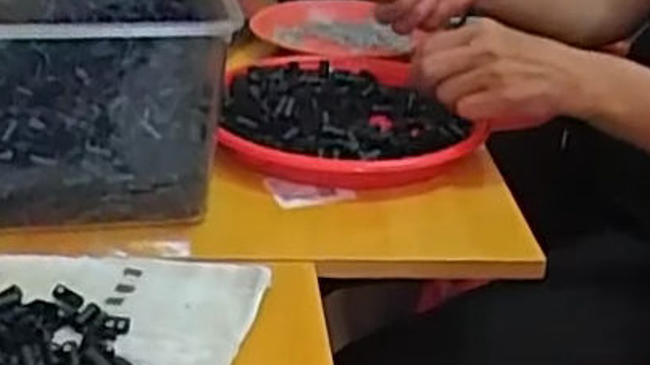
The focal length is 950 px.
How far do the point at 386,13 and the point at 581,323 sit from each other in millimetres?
330

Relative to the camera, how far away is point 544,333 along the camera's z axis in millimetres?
753

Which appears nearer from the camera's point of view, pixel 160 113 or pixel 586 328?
pixel 160 113

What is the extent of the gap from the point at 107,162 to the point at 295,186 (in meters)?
0.148

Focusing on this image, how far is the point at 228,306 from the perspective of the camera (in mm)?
565

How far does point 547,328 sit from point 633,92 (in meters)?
0.195

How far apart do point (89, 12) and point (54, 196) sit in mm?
257

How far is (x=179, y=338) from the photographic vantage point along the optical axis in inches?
20.79

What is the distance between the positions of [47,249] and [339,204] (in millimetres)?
211

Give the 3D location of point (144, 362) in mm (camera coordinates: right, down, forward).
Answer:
(-96, 96, 502)

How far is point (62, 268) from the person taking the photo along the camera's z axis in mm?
576

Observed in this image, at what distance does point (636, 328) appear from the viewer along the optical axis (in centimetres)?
76.4

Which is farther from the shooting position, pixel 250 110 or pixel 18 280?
pixel 250 110

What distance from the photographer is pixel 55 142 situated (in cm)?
60.5

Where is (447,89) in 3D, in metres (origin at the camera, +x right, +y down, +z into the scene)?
(0.092, -0.069, 0.720)

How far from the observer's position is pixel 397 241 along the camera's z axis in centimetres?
70.6

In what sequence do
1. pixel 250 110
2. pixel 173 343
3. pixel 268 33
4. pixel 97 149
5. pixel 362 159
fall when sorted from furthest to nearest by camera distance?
pixel 268 33, pixel 250 110, pixel 362 159, pixel 97 149, pixel 173 343

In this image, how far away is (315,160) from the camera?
683mm

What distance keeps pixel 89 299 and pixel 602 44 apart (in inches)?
28.09

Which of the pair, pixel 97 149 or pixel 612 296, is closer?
pixel 97 149

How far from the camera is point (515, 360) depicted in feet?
2.447

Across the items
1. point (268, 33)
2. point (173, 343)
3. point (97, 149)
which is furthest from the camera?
point (268, 33)

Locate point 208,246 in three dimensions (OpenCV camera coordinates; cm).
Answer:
(-8.7, 4.8, 71.4)
